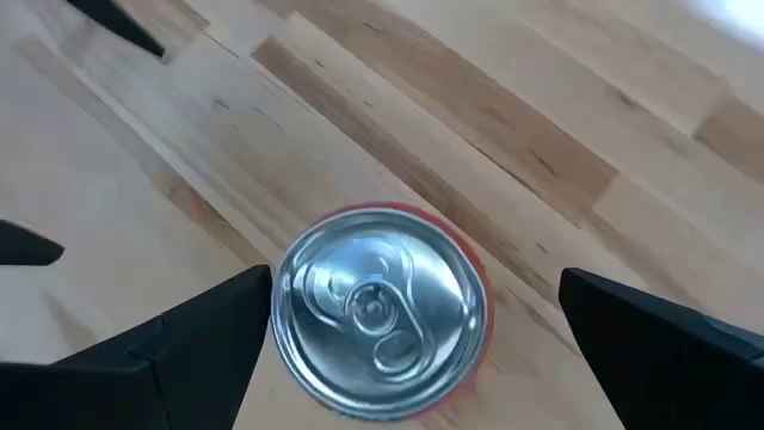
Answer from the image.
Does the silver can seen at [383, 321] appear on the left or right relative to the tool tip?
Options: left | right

left

